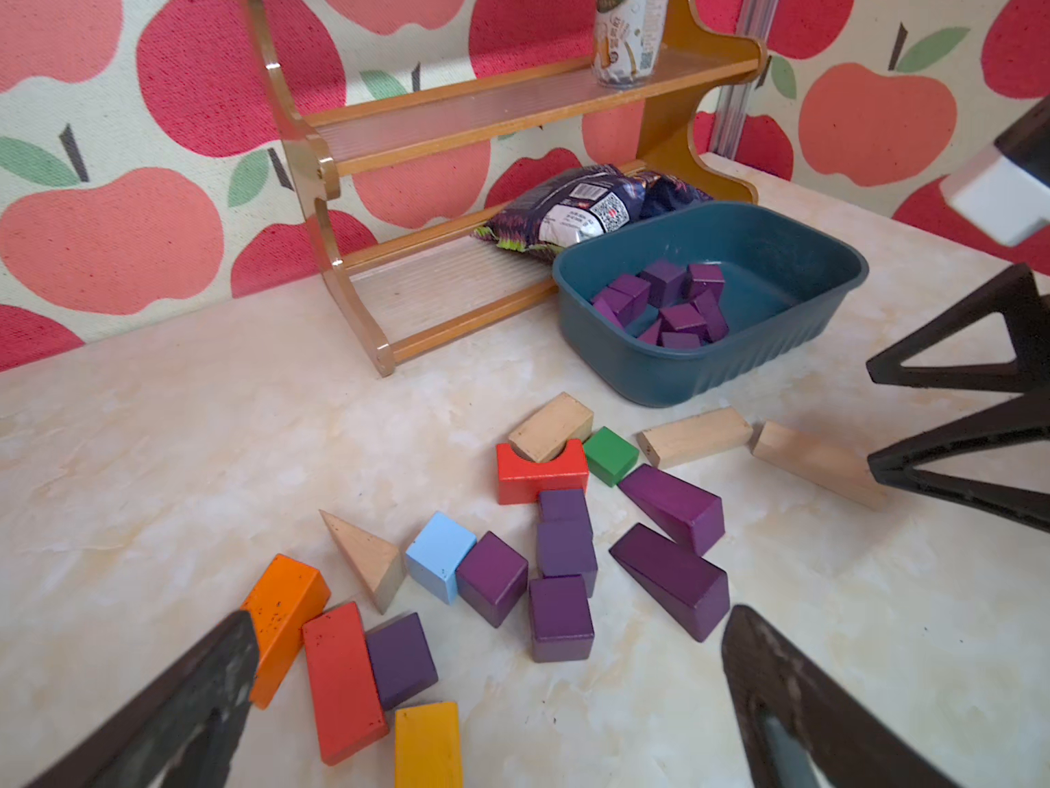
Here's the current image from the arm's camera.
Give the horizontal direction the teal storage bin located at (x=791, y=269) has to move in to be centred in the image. left
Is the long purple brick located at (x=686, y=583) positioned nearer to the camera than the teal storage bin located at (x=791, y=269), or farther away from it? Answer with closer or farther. closer
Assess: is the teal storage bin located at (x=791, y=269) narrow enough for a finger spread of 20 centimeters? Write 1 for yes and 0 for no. 0
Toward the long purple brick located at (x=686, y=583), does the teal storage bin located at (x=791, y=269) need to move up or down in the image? down
